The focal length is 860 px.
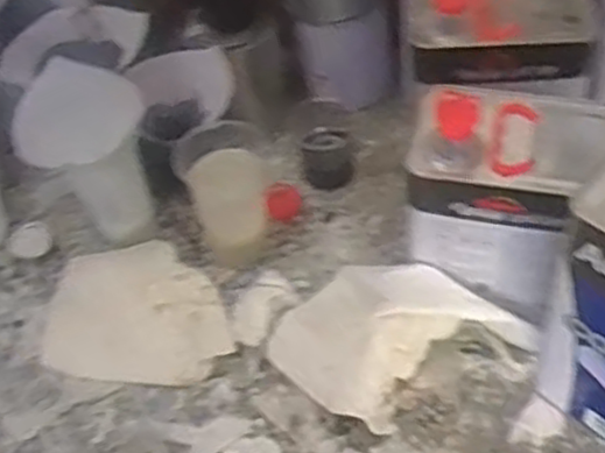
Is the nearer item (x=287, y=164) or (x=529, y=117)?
(x=529, y=117)

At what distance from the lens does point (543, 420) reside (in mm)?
751

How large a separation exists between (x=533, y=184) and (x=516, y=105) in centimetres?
9.0

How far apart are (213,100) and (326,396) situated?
387mm

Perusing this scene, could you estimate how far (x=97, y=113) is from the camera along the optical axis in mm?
791

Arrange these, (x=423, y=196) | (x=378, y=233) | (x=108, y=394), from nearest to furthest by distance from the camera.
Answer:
(x=423, y=196)
(x=108, y=394)
(x=378, y=233)

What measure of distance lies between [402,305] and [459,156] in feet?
0.47

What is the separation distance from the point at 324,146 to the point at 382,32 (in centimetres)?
16.6

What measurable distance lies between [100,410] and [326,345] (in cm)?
21.4

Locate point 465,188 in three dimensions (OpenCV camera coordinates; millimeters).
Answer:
(130, -31, 685)

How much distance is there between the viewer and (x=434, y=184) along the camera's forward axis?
0.70 meters

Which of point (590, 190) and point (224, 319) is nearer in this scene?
point (590, 190)

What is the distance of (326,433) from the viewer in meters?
0.75

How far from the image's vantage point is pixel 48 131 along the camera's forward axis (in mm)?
784

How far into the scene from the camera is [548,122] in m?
0.72

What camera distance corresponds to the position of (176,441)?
0.76 metres

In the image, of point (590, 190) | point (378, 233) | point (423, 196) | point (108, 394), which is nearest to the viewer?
point (590, 190)

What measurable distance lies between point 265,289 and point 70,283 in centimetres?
20.5

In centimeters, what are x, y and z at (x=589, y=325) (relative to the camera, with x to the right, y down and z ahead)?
(21.0, 7.3, 62.8)

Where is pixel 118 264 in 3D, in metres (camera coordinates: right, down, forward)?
(-0.183, 0.038, 0.865)

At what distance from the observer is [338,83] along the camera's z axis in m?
0.99

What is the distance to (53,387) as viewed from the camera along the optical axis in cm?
79.0
